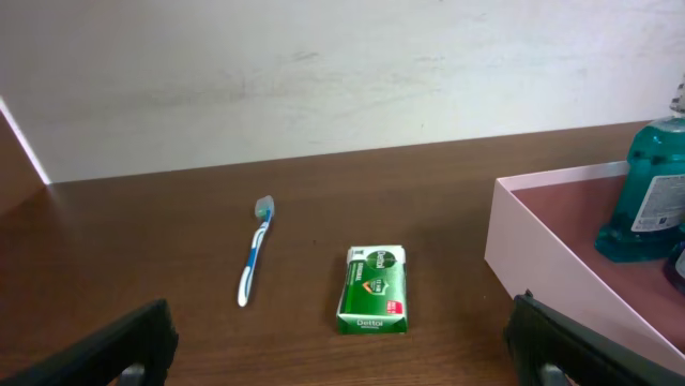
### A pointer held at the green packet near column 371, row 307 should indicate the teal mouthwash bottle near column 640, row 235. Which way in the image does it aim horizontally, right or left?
right

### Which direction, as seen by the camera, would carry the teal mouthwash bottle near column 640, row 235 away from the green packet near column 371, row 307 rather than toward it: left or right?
right

